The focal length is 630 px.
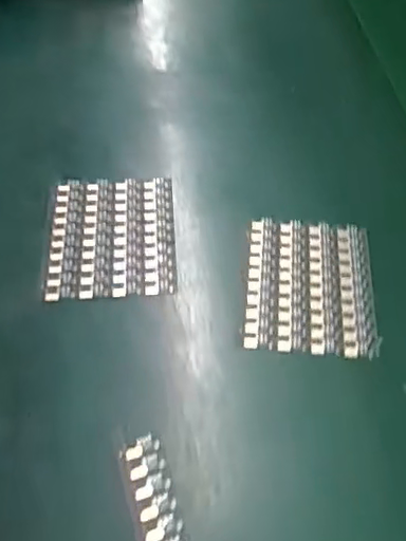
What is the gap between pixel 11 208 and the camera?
43.8cm

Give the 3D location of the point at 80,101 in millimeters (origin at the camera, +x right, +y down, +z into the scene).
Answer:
(-102, -144, 528)

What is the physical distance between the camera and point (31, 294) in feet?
1.304

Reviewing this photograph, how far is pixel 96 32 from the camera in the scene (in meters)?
0.574

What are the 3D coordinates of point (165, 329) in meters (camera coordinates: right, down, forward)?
(-0.021, 0.033, 0.385)

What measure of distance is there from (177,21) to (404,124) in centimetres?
23.6

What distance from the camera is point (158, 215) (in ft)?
1.433

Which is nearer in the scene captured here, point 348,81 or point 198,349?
point 198,349

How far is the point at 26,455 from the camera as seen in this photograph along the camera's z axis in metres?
0.344

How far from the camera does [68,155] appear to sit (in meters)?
0.486

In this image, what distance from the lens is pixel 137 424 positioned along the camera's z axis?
350mm

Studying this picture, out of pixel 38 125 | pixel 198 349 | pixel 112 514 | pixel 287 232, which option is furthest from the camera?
pixel 38 125

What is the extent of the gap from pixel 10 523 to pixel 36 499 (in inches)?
0.58

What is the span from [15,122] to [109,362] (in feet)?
0.809

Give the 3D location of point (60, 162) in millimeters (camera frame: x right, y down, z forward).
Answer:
(-105, -83, 476)

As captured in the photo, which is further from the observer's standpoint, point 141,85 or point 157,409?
point 141,85

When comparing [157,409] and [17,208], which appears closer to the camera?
[157,409]

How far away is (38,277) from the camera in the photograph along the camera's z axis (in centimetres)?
40.3

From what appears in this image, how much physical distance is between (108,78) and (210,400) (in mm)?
310

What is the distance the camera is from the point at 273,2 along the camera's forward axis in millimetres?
581

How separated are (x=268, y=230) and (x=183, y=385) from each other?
0.123 meters

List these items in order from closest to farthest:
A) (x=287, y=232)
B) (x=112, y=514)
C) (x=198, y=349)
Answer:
1. (x=112, y=514)
2. (x=198, y=349)
3. (x=287, y=232)
